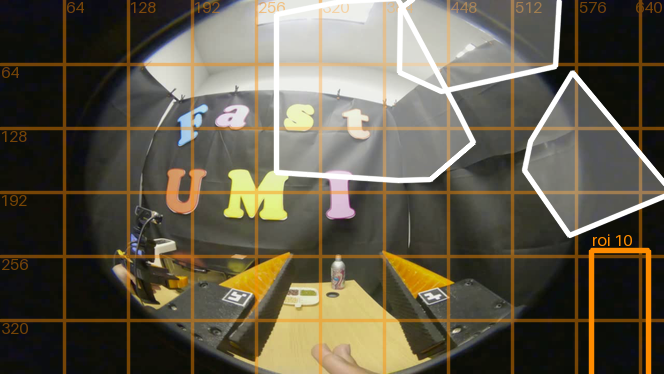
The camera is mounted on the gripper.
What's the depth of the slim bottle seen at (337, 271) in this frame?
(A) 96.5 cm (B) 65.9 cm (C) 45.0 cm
B

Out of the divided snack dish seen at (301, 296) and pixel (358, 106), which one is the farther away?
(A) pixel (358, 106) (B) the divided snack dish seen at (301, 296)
A

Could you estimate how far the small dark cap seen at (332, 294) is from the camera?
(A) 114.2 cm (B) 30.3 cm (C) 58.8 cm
C

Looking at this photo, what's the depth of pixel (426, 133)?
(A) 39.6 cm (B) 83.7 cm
B

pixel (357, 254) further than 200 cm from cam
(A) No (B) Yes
A

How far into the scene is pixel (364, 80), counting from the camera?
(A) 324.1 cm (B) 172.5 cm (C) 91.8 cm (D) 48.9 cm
B

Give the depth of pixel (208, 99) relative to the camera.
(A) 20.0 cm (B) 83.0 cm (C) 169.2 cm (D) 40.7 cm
B

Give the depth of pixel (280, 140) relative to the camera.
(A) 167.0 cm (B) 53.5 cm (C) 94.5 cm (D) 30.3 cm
C

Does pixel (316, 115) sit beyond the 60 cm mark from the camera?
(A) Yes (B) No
A

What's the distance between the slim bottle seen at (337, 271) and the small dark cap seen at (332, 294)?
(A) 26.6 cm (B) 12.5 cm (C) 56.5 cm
B

